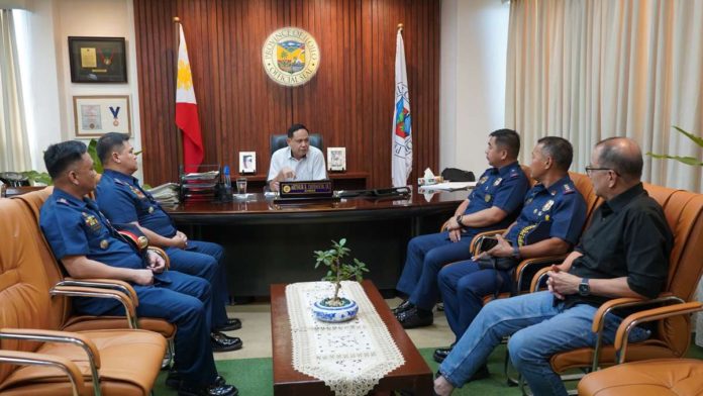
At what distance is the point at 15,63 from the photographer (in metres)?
5.21

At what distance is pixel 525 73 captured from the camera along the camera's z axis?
4.89 meters

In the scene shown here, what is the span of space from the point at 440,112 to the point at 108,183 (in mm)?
4113

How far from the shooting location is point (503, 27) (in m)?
5.52

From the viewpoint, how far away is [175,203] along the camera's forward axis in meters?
3.68

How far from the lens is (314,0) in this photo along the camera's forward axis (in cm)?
579

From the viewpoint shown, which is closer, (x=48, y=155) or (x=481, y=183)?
(x=48, y=155)

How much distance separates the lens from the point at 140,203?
3.02 metres

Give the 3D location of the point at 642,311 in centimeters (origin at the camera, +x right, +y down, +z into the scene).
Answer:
(99, 39, 188)

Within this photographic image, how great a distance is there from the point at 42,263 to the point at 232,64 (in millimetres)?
3918

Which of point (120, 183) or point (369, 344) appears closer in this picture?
point (369, 344)

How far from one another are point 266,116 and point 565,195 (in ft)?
12.5

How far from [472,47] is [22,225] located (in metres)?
4.56

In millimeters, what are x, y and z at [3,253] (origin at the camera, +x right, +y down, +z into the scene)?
(-1215, 192, 1937)

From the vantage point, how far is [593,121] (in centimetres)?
379

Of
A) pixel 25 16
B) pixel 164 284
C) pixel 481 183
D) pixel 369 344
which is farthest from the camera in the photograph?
pixel 25 16

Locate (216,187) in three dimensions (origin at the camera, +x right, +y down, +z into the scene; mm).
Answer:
(-945, -74, 3887)

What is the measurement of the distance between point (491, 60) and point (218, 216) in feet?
11.3

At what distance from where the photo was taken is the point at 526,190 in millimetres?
3182

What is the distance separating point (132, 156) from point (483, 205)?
6.60 ft

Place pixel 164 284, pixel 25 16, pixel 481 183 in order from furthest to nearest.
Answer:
1. pixel 25 16
2. pixel 481 183
3. pixel 164 284

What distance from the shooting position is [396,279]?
3990 millimetres

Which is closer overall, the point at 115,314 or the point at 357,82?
the point at 115,314
